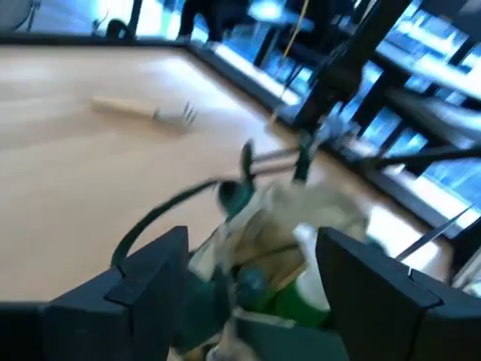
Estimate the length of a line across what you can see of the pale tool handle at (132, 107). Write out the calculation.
True size ≈ 9.5 cm
Endpoints: (92, 99), (155, 112)
Size in pixels = √((155 - 92)² + (112 - 99)²) = 64 px
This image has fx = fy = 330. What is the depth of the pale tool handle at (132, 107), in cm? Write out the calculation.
Depth = focal length · true size / size in pixels = 330 · 9.5 / 64 = 49.0 cm
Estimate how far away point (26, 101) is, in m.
0.44
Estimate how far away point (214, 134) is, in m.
0.56
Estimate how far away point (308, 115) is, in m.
0.66
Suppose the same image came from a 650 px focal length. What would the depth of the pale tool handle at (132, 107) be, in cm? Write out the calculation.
Depth = focal length · true size / size in pixels = 650 · 9.5 / 64 = 96.5 cm
